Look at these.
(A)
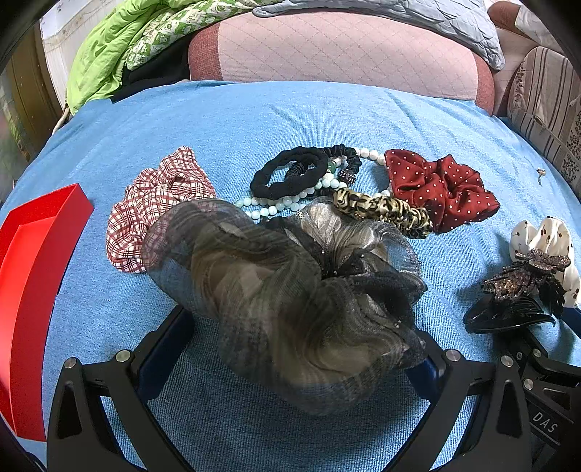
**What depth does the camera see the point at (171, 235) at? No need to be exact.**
The distance from the camera to the point at (171, 235) is 58 millimeters.

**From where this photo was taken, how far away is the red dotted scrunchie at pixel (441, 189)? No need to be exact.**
The red dotted scrunchie at pixel (441, 189) is at a depth of 112 millimeters.

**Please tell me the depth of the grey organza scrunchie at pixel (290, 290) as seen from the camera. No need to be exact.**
Looking through the camera, the grey organza scrunchie at pixel (290, 290) is about 52 millimeters away.

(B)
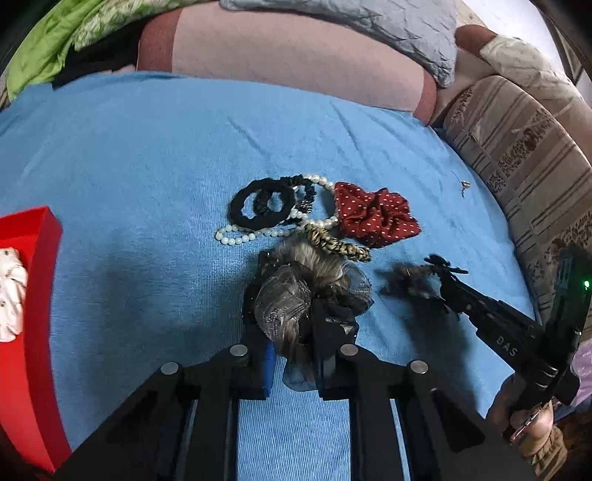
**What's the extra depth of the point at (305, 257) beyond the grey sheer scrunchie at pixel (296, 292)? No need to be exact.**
Seen from the camera, the point at (305, 257) lies further off than the grey sheer scrunchie at pixel (296, 292) by about 32 millimeters.

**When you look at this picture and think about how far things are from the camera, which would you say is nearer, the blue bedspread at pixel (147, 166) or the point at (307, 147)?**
Between the blue bedspread at pixel (147, 166) and the point at (307, 147), the lens is nearest to the blue bedspread at pixel (147, 166).

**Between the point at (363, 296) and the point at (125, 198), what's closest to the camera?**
The nearer to the camera, of the point at (363, 296) and the point at (125, 198), is the point at (363, 296).

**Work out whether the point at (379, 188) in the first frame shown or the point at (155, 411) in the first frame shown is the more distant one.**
When the point at (379, 188) in the first frame shown and the point at (155, 411) in the first frame shown are compared by camera distance, the farther is the point at (379, 188) in the first frame shown.

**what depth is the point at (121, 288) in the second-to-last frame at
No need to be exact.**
The point at (121, 288) in the second-to-last frame lies at roughly 112 millimeters from the camera.

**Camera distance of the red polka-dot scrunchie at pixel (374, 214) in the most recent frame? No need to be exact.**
The red polka-dot scrunchie at pixel (374, 214) in the most recent frame has a depth from the camera of 193 millimeters.

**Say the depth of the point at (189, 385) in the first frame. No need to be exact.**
In camera coordinates, the point at (189, 385) in the first frame has a depth of 83 millimeters.

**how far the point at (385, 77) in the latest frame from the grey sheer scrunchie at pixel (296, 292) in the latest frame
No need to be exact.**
The point at (385, 77) in the latest frame and the grey sheer scrunchie at pixel (296, 292) in the latest frame are 577 millimeters apart.

